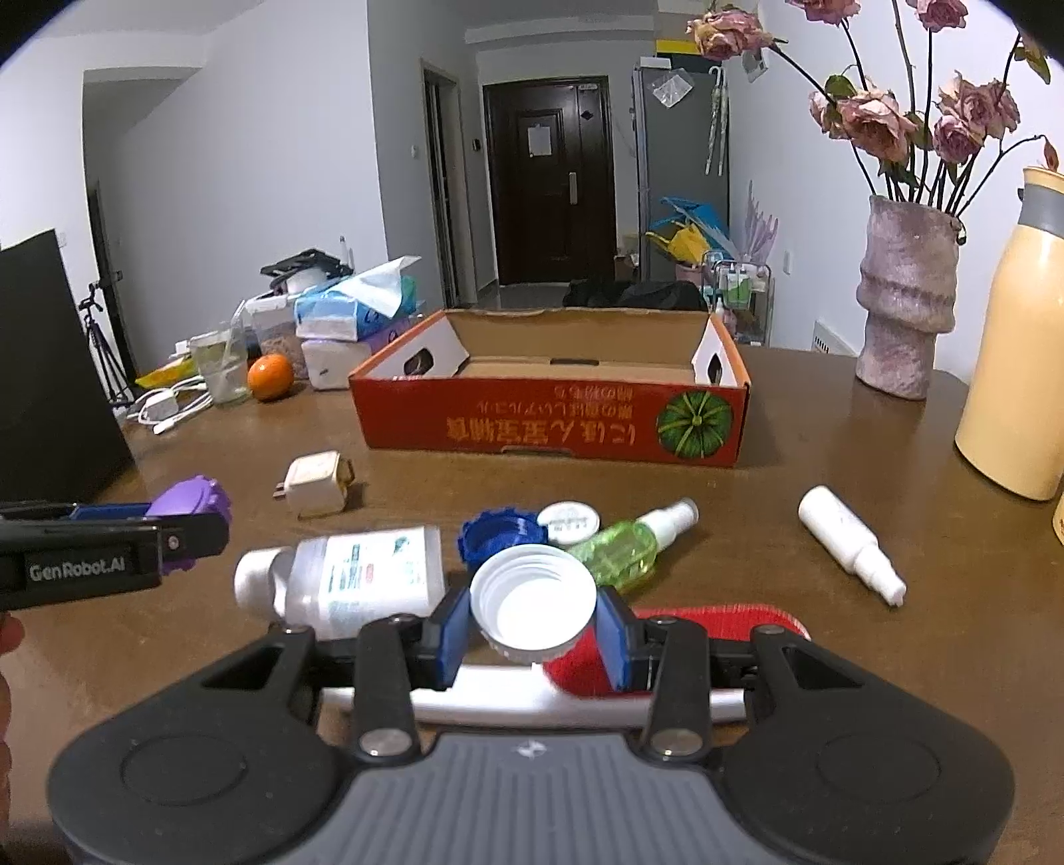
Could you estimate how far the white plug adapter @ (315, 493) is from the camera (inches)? 13.6 inches.
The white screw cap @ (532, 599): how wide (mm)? 36 millimetres.
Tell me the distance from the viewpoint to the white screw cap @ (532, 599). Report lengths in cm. 14.5 centimetres.
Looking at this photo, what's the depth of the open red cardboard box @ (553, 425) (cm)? 38.5 centimetres.
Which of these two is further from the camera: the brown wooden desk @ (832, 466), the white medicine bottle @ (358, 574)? The brown wooden desk.
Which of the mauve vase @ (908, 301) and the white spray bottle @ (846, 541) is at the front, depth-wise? The white spray bottle.
